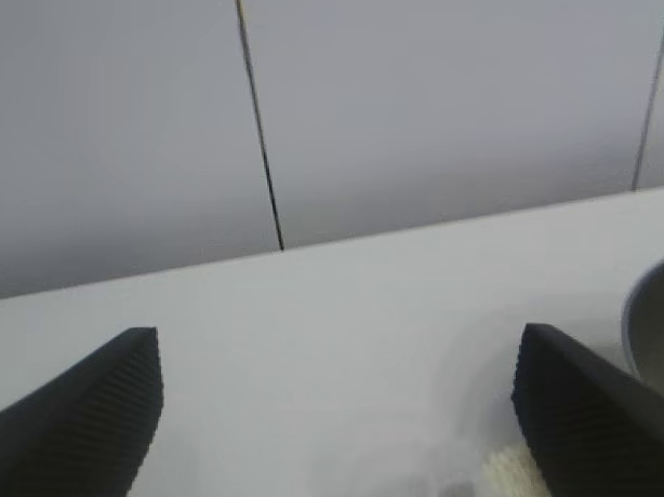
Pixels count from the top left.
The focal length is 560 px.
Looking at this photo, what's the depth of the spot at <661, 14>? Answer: The depth is 0.508 m.
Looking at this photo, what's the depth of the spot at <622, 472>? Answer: The depth is 0.083 m.
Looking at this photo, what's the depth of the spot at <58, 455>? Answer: The depth is 0.084 m.
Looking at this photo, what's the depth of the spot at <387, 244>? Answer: The depth is 0.496 m.
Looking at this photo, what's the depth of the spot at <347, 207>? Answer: The depth is 0.575 m.
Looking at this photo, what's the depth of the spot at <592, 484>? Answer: The depth is 0.093 m.
